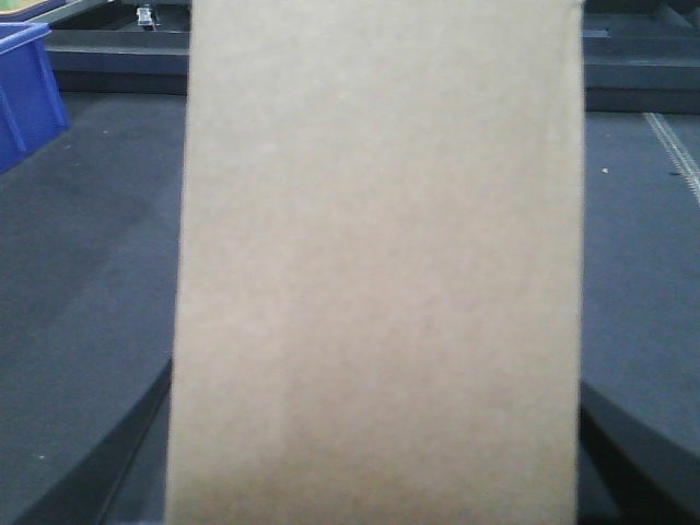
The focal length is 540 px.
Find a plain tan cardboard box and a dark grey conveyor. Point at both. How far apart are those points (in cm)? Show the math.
Plain tan cardboard box: pixel (377, 252), depth ~ 7.4 cm
Dark grey conveyor: pixel (88, 273), depth ~ 62.5 cm
Offset in the image plane ~ 30.7 cm
Depth offset = 62.5 - 7.4 = 55.1 cm
Distance = sqrt(offset in the image plane**2 + depth offset**2) = sqrt(30.7**2 + 55.1**2) = 63.1 cm
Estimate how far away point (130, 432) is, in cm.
8.8
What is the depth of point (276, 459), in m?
0.07
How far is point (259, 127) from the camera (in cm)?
7.5
